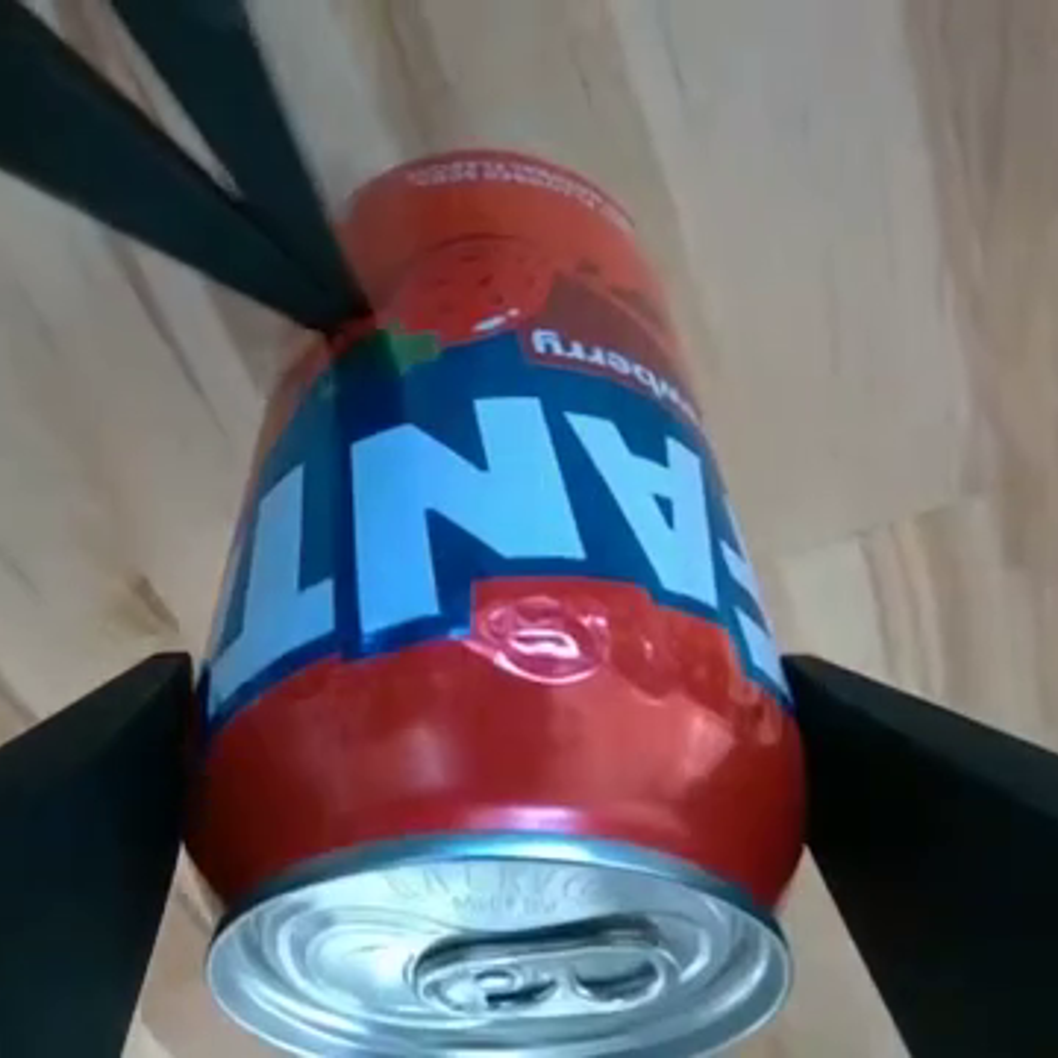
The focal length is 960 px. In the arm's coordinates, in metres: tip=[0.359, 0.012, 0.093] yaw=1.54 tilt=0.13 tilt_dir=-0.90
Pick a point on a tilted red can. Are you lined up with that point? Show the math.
Tilted red can: pixel (495, 768)
Where the gripper would land: (509, 693)
Gap right in the image ≈ -0.001 m
Gap up in the image ≈ 0.015 m (measured parallel to the ground, though from here the point appears below the landing spot)
Image right, in the arm's axes = (cos(yaw), sin(yaw)) = (cos(1.54), sin(1.54)) = (0.031, 1.000)
Image up, in the arm's axes = (-sin(yaw), cos(yaw)) = (-1.000, 0.031)
Move = gap right * image right + gap up * image up = -0.001 * (0.031, 1.000) + 0.015 * (-1.000, 0.031) = (-0.015, -0.001) m
New position = tip + move = (0.359, 0.012) + (-0.015, -0.001) = (0.344, 0.011) m
Distance to move = sqrt((-0.015)^2 + (-0.001)^2) = 0.015 m
Lined up (within 0.02 m)? 0.015 < 0.02, so yes
